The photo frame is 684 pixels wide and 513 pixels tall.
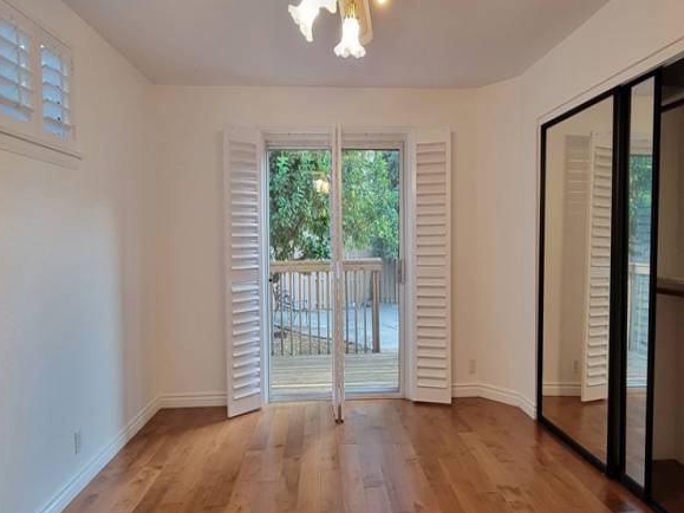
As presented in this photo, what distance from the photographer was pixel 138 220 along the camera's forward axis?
308 cm

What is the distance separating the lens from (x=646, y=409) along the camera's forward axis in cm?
211

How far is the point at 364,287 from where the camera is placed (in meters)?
4.40

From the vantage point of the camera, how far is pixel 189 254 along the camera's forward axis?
340 cm

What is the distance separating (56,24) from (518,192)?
3066mm

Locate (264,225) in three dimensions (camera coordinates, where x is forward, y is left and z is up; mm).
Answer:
(3481, 629, 250)

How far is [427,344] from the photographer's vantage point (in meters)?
3.44

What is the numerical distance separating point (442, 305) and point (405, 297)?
12.4 inches

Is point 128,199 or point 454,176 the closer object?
point 128,199

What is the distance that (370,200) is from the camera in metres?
3.72

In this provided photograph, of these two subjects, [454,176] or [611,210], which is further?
[454,176]

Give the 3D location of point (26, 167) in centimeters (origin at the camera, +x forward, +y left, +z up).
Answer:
(191, 139, 39)

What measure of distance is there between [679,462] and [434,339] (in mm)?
1656

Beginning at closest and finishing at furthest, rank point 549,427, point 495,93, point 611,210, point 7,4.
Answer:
point 7,4
point 611,210
point 549,427
point 495,93

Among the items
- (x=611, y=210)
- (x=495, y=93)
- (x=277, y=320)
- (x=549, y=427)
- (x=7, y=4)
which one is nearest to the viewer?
(x=7, y=4)

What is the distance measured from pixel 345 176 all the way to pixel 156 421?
244cm

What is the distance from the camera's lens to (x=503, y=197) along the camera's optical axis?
11.2 ft

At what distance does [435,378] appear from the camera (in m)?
3.43

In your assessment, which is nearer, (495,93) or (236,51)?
(236,51)

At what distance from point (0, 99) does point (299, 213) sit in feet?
7.35

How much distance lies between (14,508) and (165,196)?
87.7 inches

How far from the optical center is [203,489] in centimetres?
224

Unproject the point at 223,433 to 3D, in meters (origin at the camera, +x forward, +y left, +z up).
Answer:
(2.95, 0.82, -1.23)
